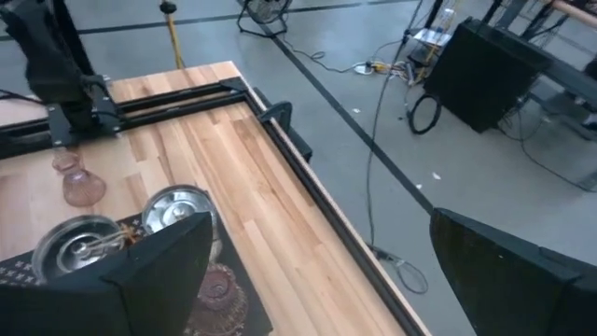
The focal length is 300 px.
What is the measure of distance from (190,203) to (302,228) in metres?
0.30

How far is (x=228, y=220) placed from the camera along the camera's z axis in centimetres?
58.2

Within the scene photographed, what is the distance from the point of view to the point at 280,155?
0.71 meters

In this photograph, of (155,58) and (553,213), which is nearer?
(553,213)

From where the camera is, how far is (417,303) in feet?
4.74

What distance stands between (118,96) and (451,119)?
7.776 ft

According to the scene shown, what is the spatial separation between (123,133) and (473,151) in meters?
2.29

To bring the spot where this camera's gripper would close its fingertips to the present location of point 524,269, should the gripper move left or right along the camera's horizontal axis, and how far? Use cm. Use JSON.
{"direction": "right", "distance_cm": 4.1}

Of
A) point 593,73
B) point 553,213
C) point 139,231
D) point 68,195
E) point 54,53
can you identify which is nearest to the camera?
point 139,231

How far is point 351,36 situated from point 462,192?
1888 millimetres

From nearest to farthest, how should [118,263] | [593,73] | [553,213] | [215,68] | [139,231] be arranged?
[118,263]
[139,231]
[215,68]
[553,213]
[593,73]

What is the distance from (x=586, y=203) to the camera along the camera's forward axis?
2080 mm

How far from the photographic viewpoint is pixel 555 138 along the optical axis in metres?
2.48

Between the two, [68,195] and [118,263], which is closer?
[118,263]

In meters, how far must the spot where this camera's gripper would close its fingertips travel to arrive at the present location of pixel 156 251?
0.06

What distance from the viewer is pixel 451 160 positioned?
211.0 cm

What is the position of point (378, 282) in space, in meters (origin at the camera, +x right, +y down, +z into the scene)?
(0.149, 0.203, 0.543)

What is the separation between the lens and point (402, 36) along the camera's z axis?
3.17 meters

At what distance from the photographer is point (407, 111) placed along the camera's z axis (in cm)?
237.3

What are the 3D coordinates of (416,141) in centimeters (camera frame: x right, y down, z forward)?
(86.9, -20.5, 216.8)

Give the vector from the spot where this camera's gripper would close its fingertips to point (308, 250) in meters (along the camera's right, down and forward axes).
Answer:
(0.013, 0.134, 0.462)

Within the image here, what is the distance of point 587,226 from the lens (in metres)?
1.96

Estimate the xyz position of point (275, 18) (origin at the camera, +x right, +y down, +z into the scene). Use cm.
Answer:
(-19.2, -143.4, 284.1)

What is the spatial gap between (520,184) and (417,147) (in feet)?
2.48

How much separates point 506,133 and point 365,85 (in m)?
1.20

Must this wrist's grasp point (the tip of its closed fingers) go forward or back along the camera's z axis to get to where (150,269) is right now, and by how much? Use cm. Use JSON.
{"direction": "back", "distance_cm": 4.1}

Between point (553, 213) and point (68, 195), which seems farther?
point (553, 213)
